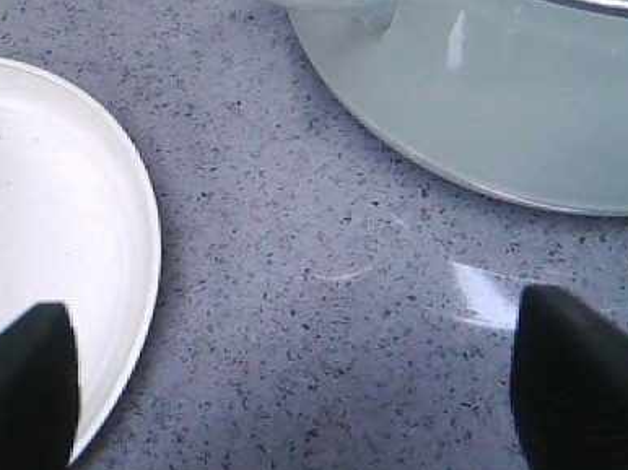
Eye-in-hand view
The photo shows the pot at 614,49, relative to the white plate at 31,194, on the right.
toward the pot at 614,49, the camera-relative depth direction for the white plate at 31,194: closer
Vertical direction in the photo, the pot at 614,49 to the white plate at 31,194: down.
